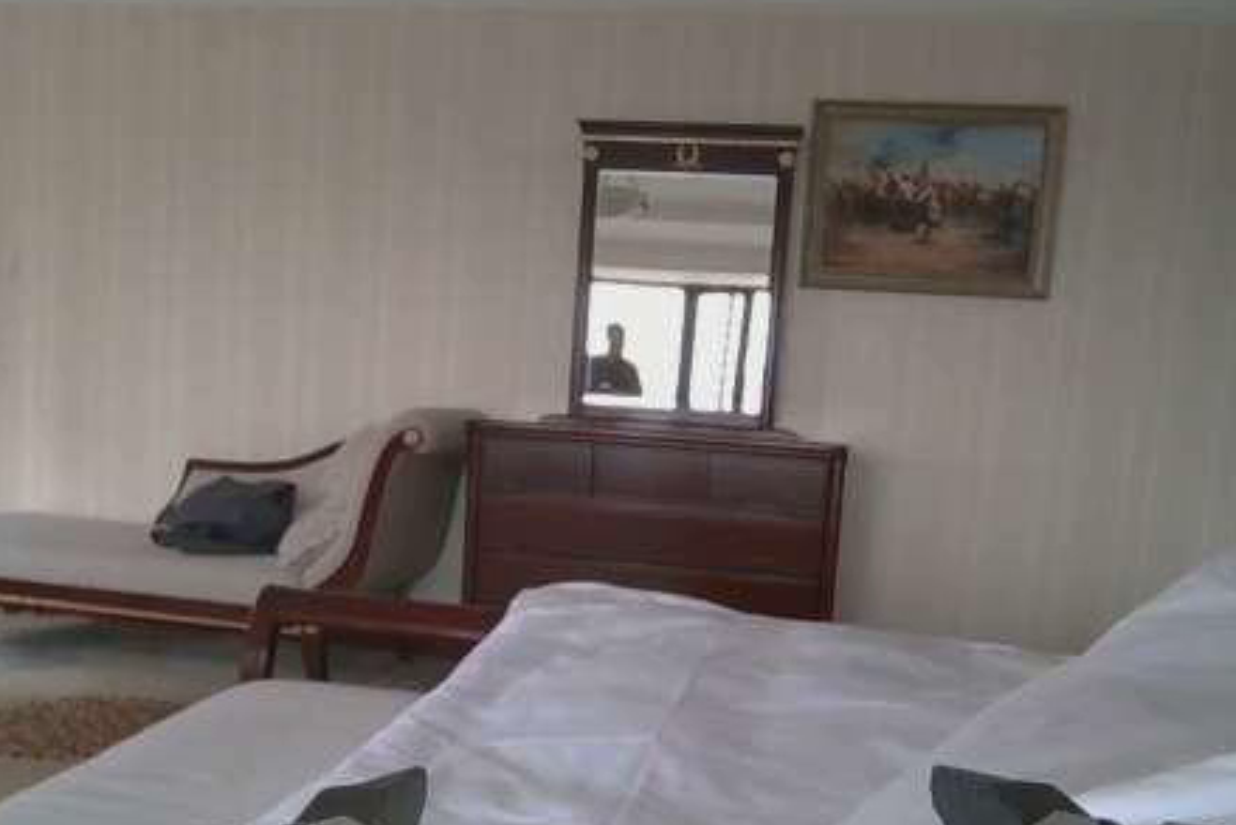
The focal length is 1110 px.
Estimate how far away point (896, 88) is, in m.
3.61
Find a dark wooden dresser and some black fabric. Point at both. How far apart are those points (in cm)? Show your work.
Dark wooden dresser: pixel (724, 519), depth ≈ 335.4 cm
Black fabric: pixel (226, 513), depth ≈ 350.0 cm
Gap in the image plane ≈ 156.0 cm
Depth gap = 350.0 - 335.4 = 14.6 cm
Straight-line distance = sqrt(gap in the image plane^2 + depth gap^2) = sqrt(156.0^2 + 14.6^2) = 156.7 cm
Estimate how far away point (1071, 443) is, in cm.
364.1
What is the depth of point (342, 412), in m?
4.00
